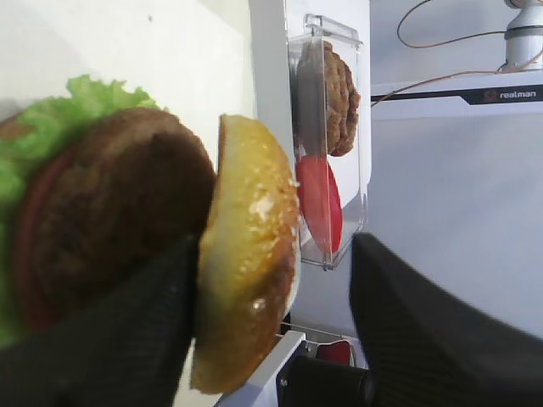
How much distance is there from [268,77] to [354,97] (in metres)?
0.076

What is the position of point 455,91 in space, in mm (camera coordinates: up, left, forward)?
(228, -445, 1021)

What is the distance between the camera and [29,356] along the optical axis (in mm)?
60

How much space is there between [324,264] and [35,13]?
0.821 feet

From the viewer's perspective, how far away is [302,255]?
1.087 ft

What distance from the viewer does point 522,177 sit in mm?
1416

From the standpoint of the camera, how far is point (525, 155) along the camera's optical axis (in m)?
1.391

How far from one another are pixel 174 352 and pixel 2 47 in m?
0.114

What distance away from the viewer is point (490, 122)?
140.3cm

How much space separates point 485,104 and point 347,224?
0.770 metres

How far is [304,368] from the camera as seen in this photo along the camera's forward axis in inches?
18.30

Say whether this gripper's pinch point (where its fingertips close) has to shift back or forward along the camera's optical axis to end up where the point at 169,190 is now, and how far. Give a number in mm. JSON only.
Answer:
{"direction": "forward", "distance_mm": 29}

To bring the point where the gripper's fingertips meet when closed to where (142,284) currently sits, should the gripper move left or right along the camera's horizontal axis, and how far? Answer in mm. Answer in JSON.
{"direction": "left", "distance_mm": 29}

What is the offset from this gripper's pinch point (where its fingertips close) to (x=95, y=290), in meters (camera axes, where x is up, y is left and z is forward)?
(-0.003, 0.053, 0.002)

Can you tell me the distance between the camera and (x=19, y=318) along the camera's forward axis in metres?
0.121

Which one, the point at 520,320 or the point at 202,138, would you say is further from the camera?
the point at 520,320

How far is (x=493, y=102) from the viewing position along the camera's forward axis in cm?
98.1

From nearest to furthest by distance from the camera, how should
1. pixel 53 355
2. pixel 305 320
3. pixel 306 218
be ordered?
pixel 53 355
pixel 306 218
pixel 305 320

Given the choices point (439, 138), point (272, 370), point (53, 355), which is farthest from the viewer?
point (439, 138)

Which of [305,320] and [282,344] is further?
[305,320]

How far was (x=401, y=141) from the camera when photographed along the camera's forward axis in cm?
153.3

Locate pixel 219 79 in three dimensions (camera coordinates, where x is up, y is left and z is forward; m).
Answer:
(0.064, 0.032, 0.253)

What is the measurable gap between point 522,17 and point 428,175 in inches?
27.36

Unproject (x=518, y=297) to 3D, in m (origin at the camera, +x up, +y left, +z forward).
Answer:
(-0.412, -0.901, 1.535)

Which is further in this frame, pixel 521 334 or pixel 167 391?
pixel 167 391

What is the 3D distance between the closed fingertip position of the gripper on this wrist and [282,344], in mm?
406

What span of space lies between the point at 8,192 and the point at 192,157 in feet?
0.212
